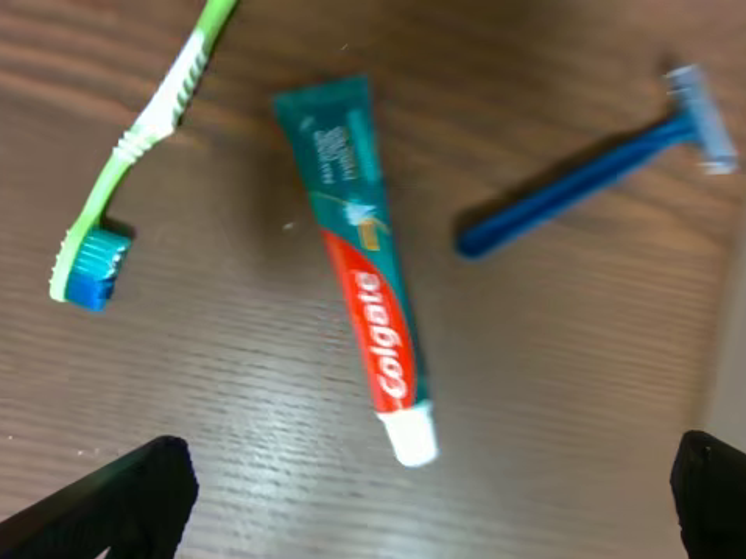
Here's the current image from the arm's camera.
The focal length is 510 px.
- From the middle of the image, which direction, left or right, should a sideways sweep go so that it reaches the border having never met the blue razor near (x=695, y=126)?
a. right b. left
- b. left
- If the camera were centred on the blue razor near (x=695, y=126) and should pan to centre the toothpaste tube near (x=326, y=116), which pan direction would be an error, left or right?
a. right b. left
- a. right
